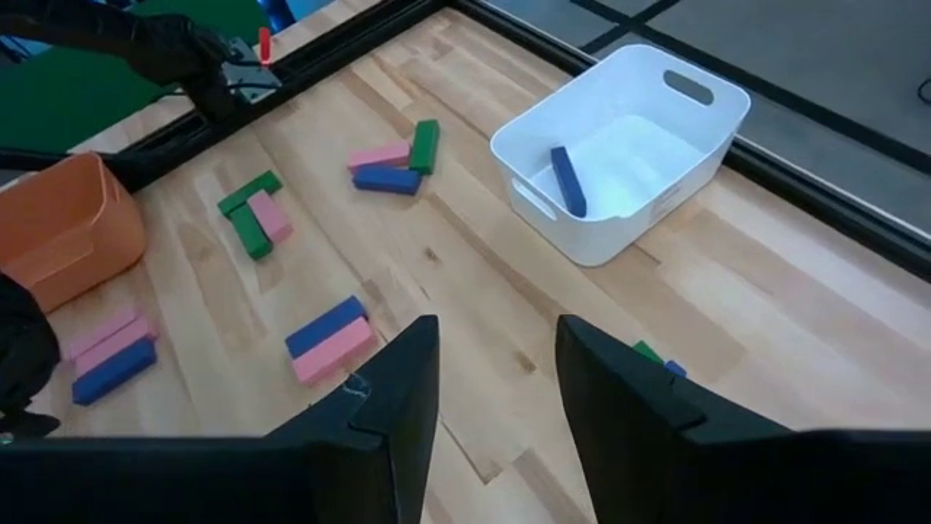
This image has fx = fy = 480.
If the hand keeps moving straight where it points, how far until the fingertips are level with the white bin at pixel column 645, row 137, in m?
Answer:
0.409 m.
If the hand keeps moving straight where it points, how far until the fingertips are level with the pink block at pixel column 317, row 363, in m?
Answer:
0.259 m.
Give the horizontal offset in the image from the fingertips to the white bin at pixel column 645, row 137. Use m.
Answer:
About 0.179 m to the right, I think.
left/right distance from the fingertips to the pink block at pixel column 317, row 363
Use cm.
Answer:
Estimate: 13.8 cm to the left.
